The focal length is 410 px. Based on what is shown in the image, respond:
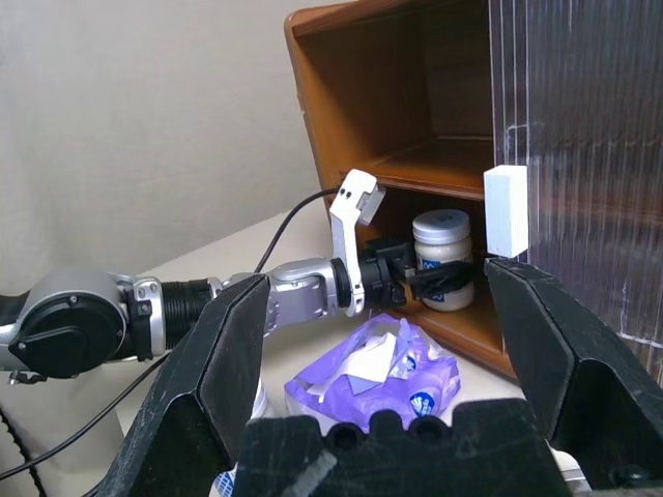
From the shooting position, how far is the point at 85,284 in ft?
0.858

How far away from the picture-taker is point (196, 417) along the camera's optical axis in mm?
69

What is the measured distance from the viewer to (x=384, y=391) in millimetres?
261

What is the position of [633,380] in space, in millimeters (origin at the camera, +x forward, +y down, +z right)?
(64, 21, 48)

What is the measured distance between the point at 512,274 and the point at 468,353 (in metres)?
0.276

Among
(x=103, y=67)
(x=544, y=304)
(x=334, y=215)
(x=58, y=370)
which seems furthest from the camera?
(x=103, y=67)

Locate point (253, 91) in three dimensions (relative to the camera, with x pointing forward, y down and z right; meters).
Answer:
(0.840, -0.322, -0.153)

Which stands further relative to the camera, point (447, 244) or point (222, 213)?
point (222, 213)

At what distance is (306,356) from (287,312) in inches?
3.11

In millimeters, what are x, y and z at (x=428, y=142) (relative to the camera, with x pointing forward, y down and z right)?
(468, -121, 115)

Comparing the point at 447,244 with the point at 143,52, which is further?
the point at 143,52

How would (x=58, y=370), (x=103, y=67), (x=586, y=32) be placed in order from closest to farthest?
(x=586, y=32) < (x=58, y=370) < (x=103, y=67)

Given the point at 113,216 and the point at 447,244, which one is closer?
the point at 447,244

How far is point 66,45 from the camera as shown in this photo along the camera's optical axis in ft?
2.101

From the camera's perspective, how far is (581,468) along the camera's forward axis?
0.245 feet

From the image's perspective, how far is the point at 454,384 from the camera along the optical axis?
0.937 feet

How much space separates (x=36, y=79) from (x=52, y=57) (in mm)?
42

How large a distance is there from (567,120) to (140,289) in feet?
0.936

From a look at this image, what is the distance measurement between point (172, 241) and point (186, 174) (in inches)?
5.42

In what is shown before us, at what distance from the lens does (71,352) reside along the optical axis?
0.842 feet

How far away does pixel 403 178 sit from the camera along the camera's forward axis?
339 millimetres

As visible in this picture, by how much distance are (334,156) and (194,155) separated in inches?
19.37

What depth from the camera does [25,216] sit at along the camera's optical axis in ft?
2.185
